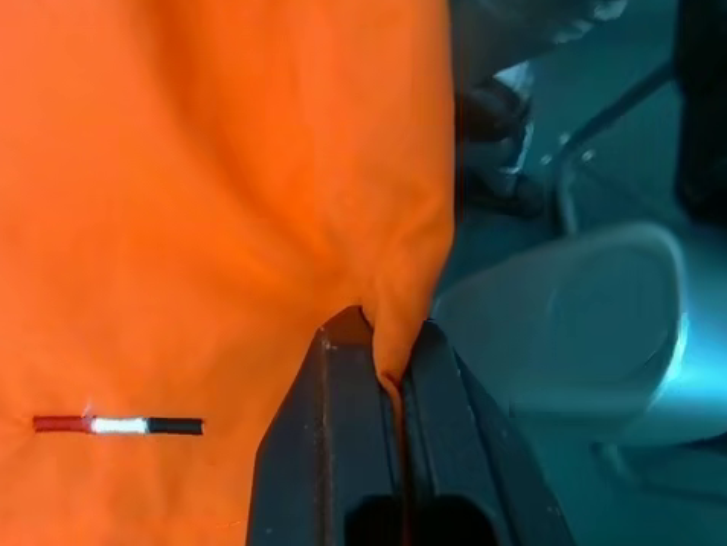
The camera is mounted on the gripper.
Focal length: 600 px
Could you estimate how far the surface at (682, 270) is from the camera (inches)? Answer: 8.5in
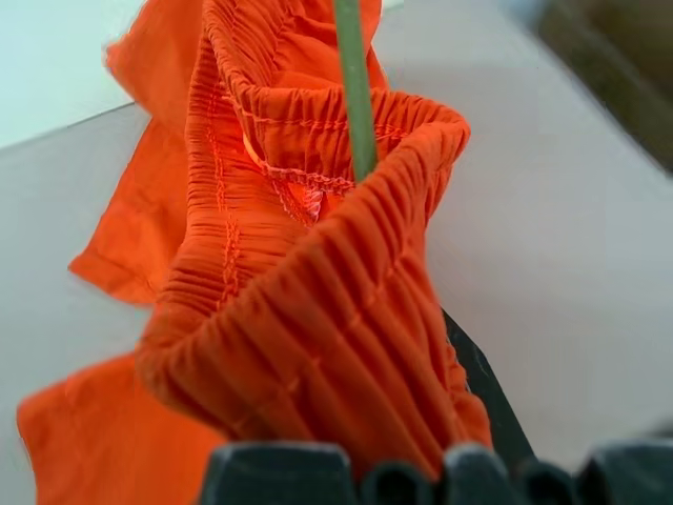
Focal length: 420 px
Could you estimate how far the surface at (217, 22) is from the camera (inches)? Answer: 6.0in
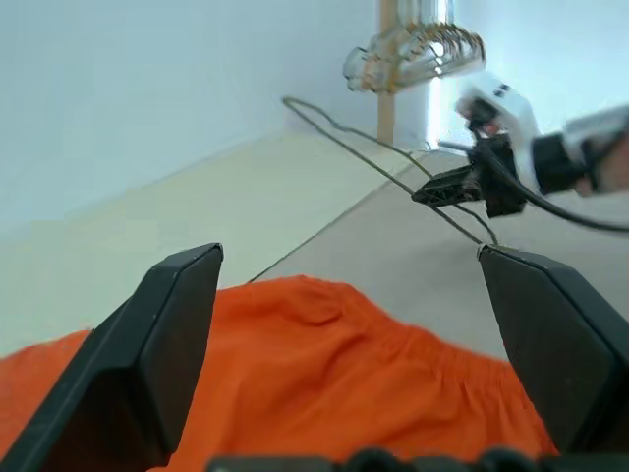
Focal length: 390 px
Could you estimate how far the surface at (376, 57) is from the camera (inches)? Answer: 29.9in
